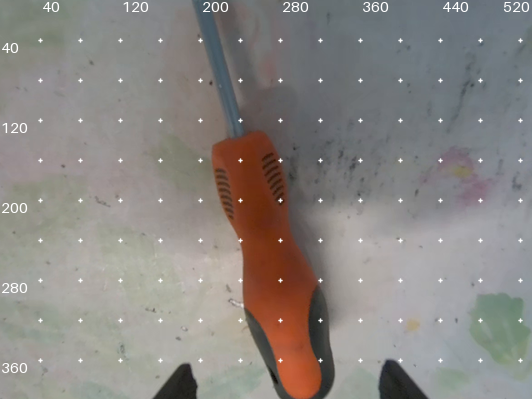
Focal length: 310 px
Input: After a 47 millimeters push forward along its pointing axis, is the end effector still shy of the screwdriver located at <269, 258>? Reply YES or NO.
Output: NO
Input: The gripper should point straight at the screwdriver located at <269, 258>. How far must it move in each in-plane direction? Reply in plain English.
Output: Roughly 3 millimeters to the left and 26 millimeters up.
